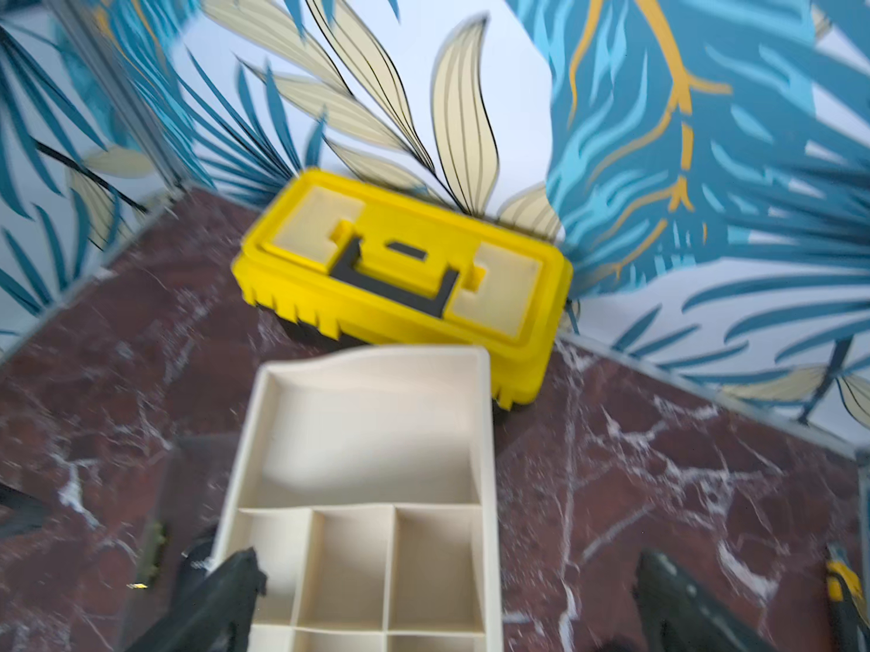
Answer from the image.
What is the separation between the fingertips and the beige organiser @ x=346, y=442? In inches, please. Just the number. 7.8
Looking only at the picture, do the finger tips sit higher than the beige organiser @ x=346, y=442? no
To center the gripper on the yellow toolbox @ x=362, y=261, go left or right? left
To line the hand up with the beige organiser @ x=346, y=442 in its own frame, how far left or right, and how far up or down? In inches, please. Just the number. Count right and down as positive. -2.8, 3.7
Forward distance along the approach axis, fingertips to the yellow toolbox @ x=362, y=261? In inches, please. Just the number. 14.4
